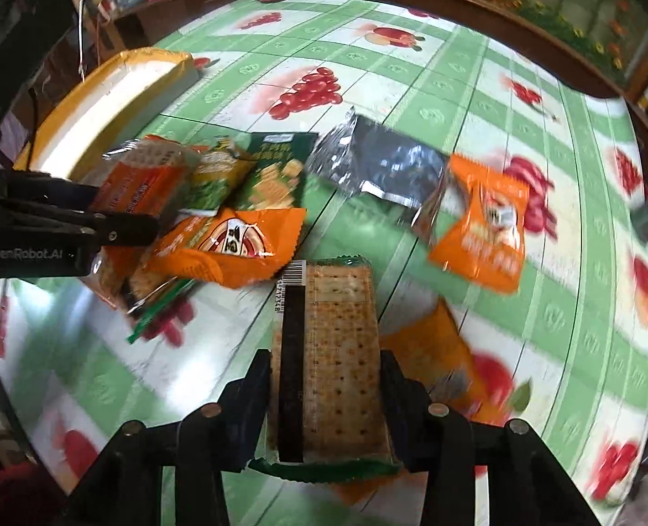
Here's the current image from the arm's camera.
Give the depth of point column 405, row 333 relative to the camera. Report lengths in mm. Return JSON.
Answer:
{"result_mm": 131}
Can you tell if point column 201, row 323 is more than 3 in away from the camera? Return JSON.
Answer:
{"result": true}
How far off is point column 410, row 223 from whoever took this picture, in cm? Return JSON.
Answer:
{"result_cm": 15.6}
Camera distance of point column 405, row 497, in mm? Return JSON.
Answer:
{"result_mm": 111}
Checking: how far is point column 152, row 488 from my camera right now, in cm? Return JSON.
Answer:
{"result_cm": 4.4}
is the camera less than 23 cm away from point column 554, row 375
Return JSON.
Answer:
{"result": true}
